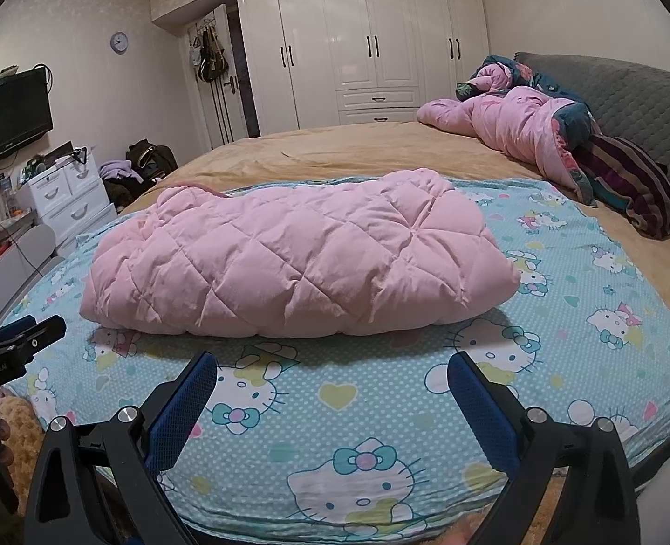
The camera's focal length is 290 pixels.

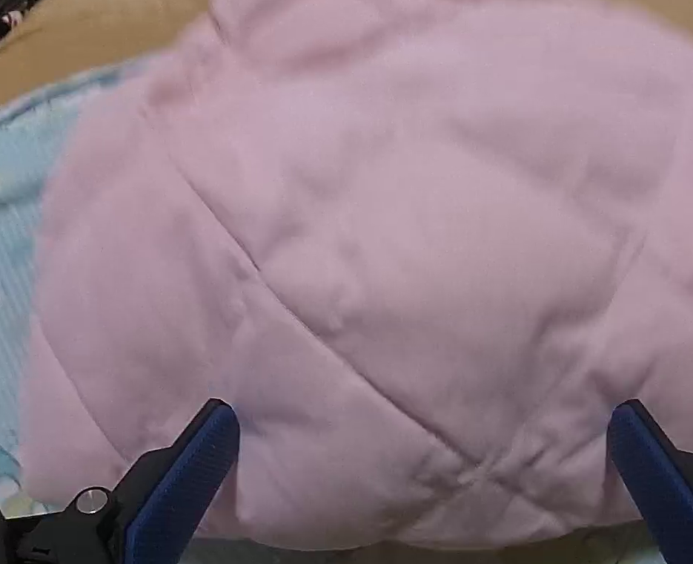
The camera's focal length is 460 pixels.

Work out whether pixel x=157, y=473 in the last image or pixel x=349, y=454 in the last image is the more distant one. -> Pixel x=349, y=454 in the last image.
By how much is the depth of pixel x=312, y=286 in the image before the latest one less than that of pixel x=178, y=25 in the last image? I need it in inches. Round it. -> 7 inches.
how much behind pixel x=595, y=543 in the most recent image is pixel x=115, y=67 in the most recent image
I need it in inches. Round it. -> 10 inches.
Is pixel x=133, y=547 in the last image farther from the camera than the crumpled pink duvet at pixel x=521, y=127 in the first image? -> No.
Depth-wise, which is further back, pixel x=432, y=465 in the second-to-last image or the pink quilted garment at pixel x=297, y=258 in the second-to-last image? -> The pink quilted garment at pixel x=297, y=258 in the second-to-last image.
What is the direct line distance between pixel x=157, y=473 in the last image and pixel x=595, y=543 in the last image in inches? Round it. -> 6 inches.
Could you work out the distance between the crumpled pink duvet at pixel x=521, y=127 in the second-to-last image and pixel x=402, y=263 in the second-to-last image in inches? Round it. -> 33 inches.
